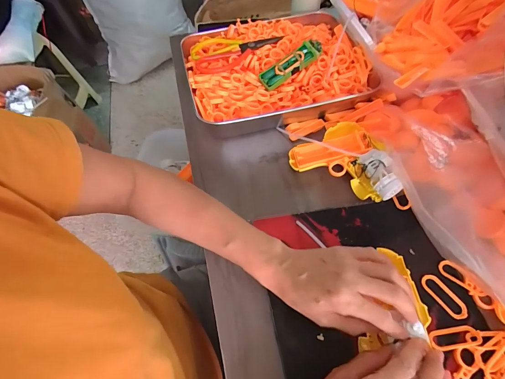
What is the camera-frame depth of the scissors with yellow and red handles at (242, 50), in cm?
50.4
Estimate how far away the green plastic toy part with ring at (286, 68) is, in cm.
46.9
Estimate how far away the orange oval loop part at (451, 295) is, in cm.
32.5
